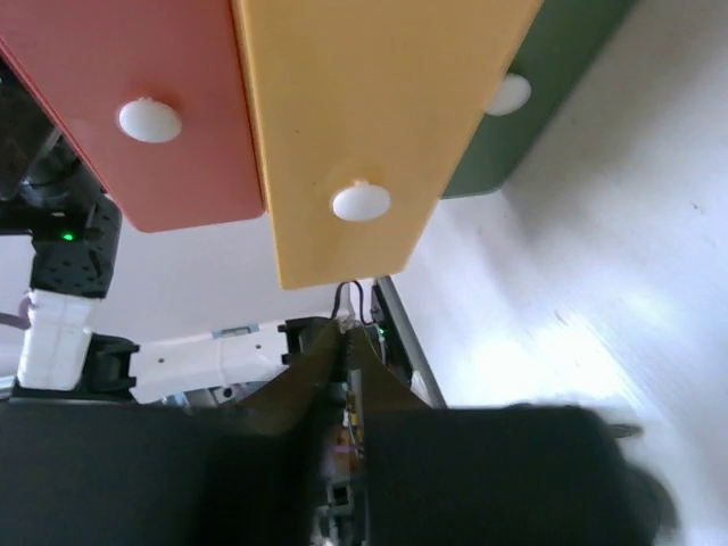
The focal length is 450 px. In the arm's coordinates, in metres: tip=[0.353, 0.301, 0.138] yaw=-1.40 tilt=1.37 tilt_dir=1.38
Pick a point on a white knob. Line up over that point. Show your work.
White knob: at (361, 201)
Going straight down, the gripper lands at: (664, 290)
Offset right in the image ≈ -0.031 m
Offset up in the image ≈ 0.033 m
Image right, in the arm's axes = (cos(yaw), sin(yaw)) = (cos(-1.40), sin(-1.40)) = (0.170, -0.985)
Image up, in the arm's axes = (-sin(yaw), cos(yaw)) = (0.985, 0.170)
Move = offset right × image right + offset up × image up = -0.031 × (0.170, -0.985) + 0.033 × (0.985, 0.170) = (0.027, 0.036) m
Goal = tip + move = (0.353, 0.301) + (0.027, 0.036) = (0.380, 0.337) m
Length of the move = √(0.027² + 0.036²) = 0.045 m
Already lined up (within 0.02 m)? 0.045 ≥ 0.02, so no
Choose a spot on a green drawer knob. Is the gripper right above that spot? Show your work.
Green drawer knob: at (509, 92)
Going straight down, the gripper lands at: (664, 290)
Offset right in the image ≈ -0.066 m
Offset up in the image ≈ 0.063 m
Image right, in the arm's axes = (cos(yaw), sin(yaw)) = (cos(-1.40), sin(-1.40)) = (0.170, -0.985)
Image up, in the arm's axes = (-sin(yaw), cos(yaw)) = (0.985, 0.170)
Move = offset right × image right + offset up × image up = -0.066 × (0.170, -0.985) + 0.063 × (0.985, 0.170) = (0.051, 0.076) m
Goal = tip + move = (0.353, 0.301) + (0.051, 0.076) = (0.404, 0.377) m
Length of the move = √(0.051² + 0.076²) = 0.092 m
Lined up (within 0.02 m)? 0.092 ≥ 0.02, so no
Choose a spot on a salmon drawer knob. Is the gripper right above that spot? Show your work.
Salmon drawer knob: at (149, 120)
Going straight down, the gripper lands at: (664, 290)
Offset right in the image ≈ -0.068 m
Offset up in the image ≈ 0.056 m
Image right, in the arm's axes = (cos(yaw), sin(yaw)) = (cos(-1.40), sin(-1.40)) = (0.170, -0.985)
Image up, in the arm's axes = (-sin(yaw), cos(yaw)) = (0.985, 0.170)
Move = offset right × image right + offset up × image up = -0.068 × (0.170, -0.985) + 0.056 × (0.985, 0.170) = (0.044, 0.076) m
Goal = tip + move = (0.353, 0.301) + (0.044, 0.076) = (0.397, 0.377) m
Length of the move = √(0.044² + 0.076²) = 0.088 m
Lined up (within 0.02 m)? 0.088 ≥ 0.02, so no
